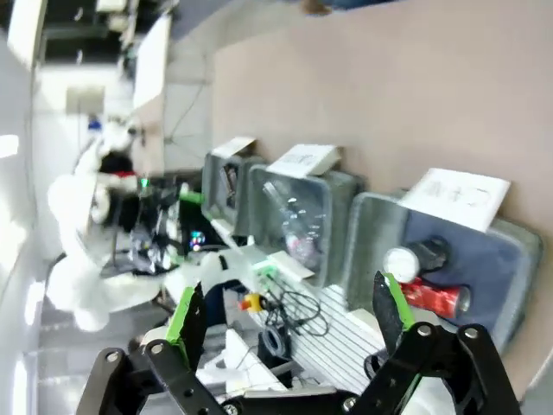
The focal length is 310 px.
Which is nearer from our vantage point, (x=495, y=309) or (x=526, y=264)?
(x=526, y=264)

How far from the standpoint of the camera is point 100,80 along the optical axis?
493.3 centimetres

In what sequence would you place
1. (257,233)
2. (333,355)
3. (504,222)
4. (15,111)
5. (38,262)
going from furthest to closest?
(38,262) > (15,111) > (333,355) > (257,233) > (504,222)

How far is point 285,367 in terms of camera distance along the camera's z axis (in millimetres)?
1475

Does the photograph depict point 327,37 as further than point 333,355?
No

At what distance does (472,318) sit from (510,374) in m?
0.125

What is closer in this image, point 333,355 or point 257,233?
point 257,233

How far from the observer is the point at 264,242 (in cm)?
81.7

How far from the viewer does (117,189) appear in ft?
1.471

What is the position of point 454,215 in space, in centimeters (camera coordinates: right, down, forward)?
(22.3, 0.3, 35.3)

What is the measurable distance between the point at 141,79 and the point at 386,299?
2811mm

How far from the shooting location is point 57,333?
3.250 meters

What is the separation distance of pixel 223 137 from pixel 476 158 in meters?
0.870

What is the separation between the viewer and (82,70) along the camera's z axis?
4.679 metres

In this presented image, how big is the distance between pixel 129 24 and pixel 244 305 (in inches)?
206.86

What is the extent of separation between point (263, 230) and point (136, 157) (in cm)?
235.2

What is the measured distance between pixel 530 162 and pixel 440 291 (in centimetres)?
23.8

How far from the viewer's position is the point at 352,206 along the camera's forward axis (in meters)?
0.579

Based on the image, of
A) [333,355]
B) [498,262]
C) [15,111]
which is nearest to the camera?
[498,262]

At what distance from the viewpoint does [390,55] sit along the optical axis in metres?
0.497

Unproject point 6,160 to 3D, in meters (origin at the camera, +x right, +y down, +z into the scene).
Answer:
(-3.619, -0.706, 3.040)

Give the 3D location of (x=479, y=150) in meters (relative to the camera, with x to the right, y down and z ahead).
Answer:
(0.302, -0.093, 0.397)

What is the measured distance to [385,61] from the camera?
50.9 cm
